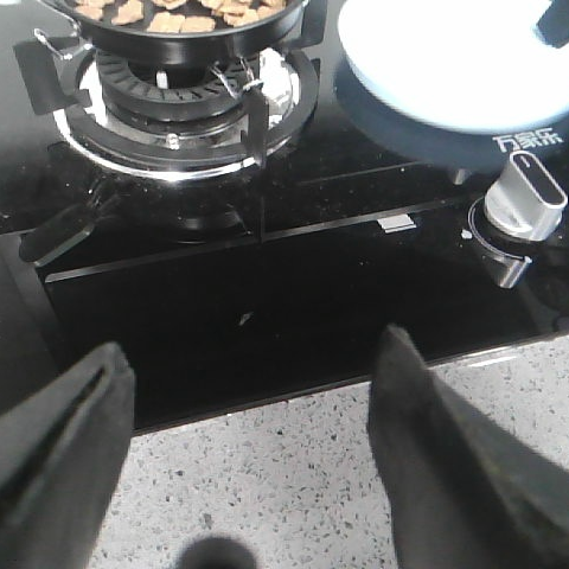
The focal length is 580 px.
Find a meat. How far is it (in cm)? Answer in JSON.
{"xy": [166, 23], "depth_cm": 34.6}
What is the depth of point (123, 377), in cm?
10.7
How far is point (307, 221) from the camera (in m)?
0.34
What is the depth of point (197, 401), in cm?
27.3
